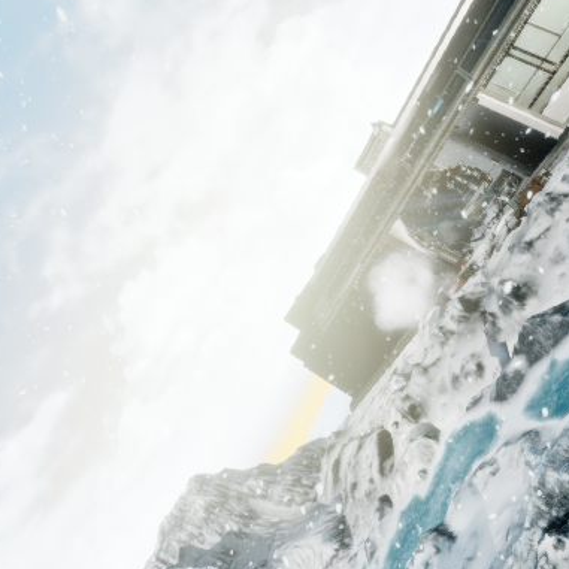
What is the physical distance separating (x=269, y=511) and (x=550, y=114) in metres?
18.3

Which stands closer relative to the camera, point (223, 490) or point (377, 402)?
point (377, 402)

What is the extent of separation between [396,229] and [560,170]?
5721 millimetres

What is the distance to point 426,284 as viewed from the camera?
19.5 metres

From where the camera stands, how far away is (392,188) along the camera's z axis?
2481 centimetres

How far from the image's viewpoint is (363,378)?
2288 centimetres

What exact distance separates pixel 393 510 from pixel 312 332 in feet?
32.2

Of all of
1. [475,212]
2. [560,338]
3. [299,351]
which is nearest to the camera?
[560,338]

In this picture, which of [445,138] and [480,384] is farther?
[445,138]

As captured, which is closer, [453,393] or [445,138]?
[453,393]

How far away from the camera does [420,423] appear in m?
15.4

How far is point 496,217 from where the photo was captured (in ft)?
55.4

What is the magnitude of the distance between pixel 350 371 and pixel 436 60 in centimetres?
1354

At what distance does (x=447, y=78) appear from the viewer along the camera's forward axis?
17018 mm

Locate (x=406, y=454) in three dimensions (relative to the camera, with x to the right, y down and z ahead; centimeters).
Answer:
(341, 477, 1477)

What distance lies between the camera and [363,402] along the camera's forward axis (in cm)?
2200

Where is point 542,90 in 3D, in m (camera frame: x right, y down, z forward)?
(7.46, -5.75, 14.44)

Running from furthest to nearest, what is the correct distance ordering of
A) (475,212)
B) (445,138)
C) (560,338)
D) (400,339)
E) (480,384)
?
(475,212), (400,339), (445,138), (480,384), (560,338)

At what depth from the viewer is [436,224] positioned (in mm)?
27710

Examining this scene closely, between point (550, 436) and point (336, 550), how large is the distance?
9377mm

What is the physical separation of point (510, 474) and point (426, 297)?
9639 millimetres

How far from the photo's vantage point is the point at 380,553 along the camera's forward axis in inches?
555

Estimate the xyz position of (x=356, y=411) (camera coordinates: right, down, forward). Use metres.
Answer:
(3.05, 5.50, 22.46)
